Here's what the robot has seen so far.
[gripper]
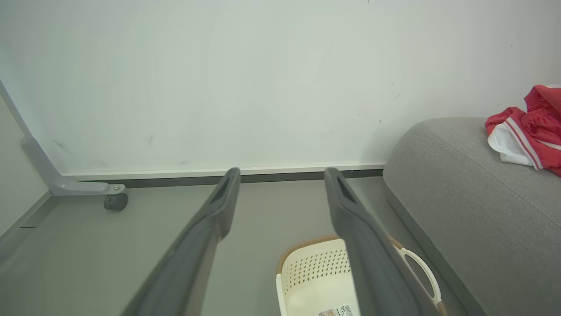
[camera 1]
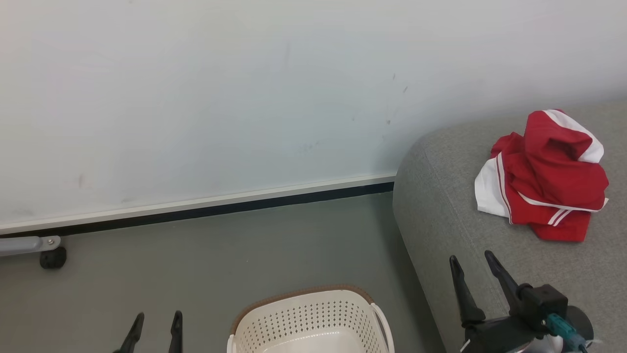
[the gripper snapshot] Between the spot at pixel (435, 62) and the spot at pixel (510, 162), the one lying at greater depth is the spot at pixel (435, 62).
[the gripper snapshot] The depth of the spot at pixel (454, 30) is 600 mm.
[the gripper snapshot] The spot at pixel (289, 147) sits 743 mm from the camera.
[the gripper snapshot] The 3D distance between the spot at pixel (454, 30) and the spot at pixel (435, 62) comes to 98 mm.
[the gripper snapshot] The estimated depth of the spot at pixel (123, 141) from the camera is 632 mm.
